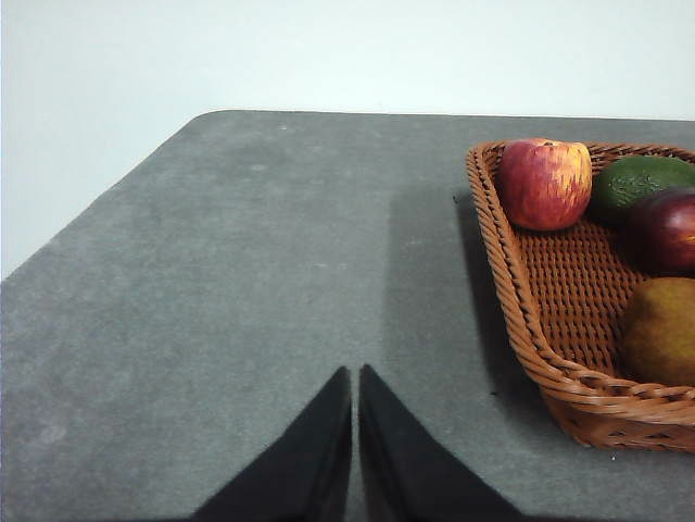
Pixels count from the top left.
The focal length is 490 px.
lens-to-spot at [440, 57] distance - 66.3 centimeters
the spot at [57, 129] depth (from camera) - 74.7 centimeters
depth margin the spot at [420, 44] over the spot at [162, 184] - 15.6 centimeters
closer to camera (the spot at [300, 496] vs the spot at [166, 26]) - the spot at [300, 496]
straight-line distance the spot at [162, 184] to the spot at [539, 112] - 51.1 centimeters
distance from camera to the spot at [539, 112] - 69.7 centimeters
